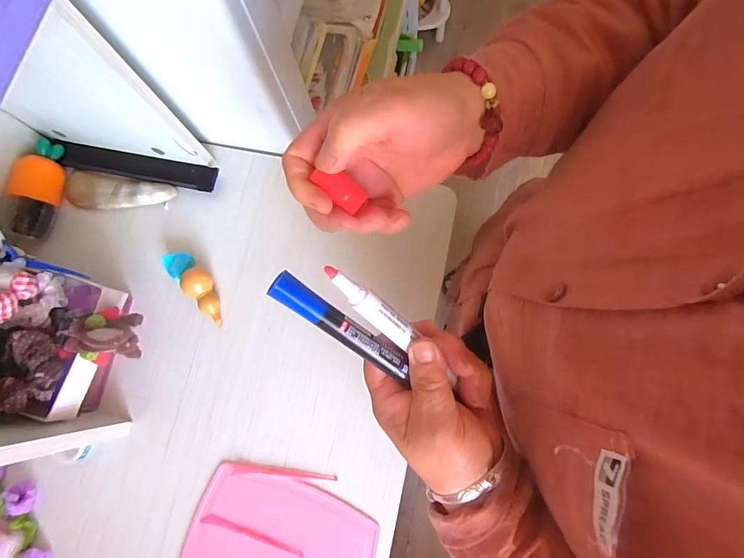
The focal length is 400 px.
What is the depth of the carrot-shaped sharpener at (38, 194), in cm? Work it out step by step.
Endpoints: (50, 140), (16, 234)
Real size ≈ 11.3 cm
Size in the image = √((50 − 16)² + (234 − 140)²) = 100 px
Distance = focal length × real size ÷ size in the image = 400 × 11.3 ÷ 100 = 45.2 cm
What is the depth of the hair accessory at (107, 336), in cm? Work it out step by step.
Endpoints: (62, 347), (140, 347)
Real size ≈ 6.8 cm
Size in the image = 140 − 62 = 78 px
Distance = focal length × real size ÷ size in the image = 400 × 6.8 ÷ 78 = 34.9 cm
